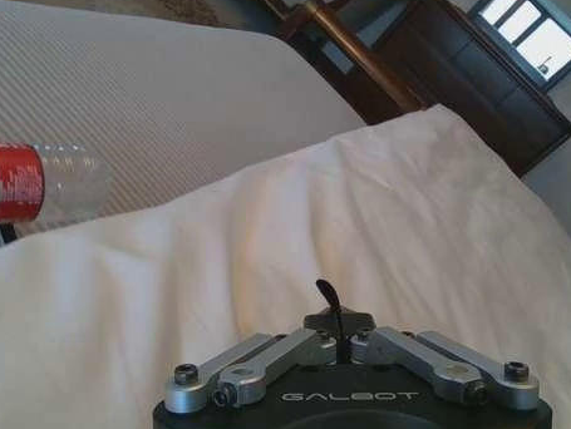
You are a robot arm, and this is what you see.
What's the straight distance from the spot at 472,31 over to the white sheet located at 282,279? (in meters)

2.768 metres.

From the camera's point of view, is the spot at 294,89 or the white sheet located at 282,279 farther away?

The spot at 294,89.

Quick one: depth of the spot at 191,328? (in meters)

0.211 metres.

